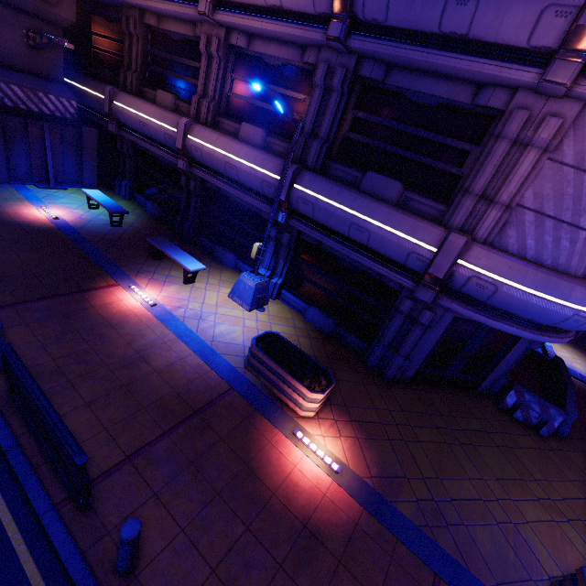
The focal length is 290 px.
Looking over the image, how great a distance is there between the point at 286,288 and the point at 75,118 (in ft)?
41.5

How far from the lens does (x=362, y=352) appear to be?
9711 mm

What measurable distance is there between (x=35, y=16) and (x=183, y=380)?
49.6 feet

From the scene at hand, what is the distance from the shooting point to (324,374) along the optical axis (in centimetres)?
729

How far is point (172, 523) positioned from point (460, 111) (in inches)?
397

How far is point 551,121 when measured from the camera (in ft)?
18.9

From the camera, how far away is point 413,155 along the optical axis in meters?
7.71

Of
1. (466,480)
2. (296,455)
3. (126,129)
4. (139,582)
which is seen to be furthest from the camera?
(126,129)

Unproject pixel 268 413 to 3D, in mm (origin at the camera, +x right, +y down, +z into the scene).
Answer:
(-548, 2719, 6617)

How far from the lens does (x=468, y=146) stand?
7.03 meters

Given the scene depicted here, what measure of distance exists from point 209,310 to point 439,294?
6.58 m

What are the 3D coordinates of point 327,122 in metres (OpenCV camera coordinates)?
(0.98, -4.89, 8.40)

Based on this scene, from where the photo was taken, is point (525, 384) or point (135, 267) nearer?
point (135, 267)

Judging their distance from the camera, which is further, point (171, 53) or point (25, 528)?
point (171, 53)

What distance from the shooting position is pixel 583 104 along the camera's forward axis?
5566 millimetres

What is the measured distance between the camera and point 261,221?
437 inches

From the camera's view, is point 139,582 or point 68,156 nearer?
point 139,582

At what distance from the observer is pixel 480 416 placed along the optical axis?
355 inches

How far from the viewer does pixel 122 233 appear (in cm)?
1170

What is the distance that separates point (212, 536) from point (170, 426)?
6.62ft

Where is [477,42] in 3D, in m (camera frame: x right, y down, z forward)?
(3.74, -5.07, 5.94)

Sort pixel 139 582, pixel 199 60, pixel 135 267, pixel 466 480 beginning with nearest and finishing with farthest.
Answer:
pixel 139 582 → pixel 466 480 → pixel 135 267 → pixel 199 60

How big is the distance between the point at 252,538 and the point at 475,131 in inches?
371
